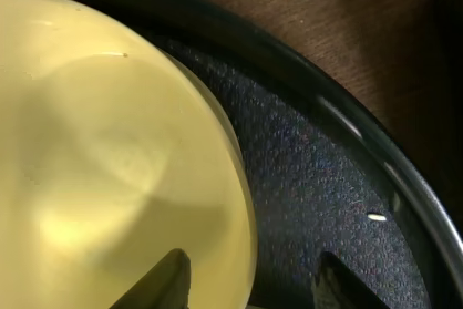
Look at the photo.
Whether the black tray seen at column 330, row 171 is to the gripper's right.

yep

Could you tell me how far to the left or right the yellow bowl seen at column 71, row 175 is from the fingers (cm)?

left: 7.1

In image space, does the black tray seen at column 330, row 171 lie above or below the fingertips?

above

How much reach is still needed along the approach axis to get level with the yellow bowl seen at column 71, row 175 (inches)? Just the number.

2.0

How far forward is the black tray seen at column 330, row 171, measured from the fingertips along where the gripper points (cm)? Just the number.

4.1

